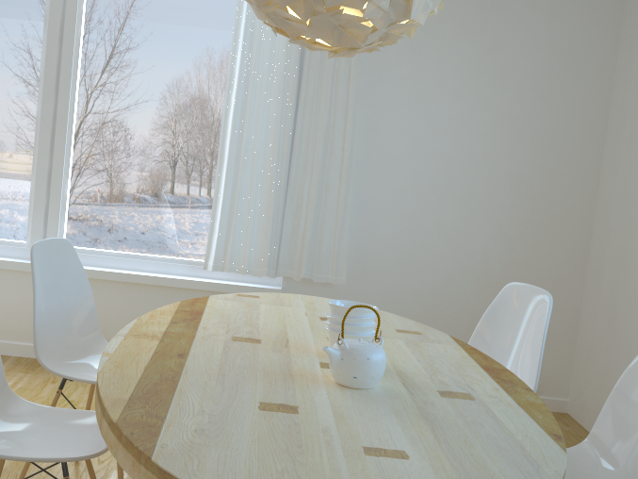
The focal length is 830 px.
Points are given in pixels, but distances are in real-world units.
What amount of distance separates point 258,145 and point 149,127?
0.66 metres

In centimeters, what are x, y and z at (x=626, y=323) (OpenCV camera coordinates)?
(152, 42, 426)

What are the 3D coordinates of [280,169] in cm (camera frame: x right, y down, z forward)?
(-21, -38, 452)

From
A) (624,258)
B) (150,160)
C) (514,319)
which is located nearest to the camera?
(514,319)

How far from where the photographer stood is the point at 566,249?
15.7ft

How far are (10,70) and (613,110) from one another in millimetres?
3343

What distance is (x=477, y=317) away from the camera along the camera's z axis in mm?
4789

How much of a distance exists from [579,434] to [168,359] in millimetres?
2975

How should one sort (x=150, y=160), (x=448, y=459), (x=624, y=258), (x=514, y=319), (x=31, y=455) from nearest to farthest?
(x=448, y=459) → (x=31, y=455) → (x=514, y=319) → (x=624, y=258) → (x=150, y=160)

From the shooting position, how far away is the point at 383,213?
4.69m

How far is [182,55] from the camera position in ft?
15.1

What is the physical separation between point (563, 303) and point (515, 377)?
2460 millimetres

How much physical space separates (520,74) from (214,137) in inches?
68.2

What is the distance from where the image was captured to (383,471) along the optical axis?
161cm

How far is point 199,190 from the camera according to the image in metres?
4.70

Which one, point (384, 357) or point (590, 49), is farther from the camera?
point (590, 49)

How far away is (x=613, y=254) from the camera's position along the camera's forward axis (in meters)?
4.49

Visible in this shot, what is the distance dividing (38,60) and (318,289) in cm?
202

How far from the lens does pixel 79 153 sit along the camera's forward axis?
4.63m

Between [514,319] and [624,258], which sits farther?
[624,258]

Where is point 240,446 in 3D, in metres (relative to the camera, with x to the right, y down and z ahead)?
(-0.15, 0.41, 1.64)

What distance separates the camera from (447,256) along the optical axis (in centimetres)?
474

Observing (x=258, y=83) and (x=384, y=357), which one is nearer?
(x=384, y=357)
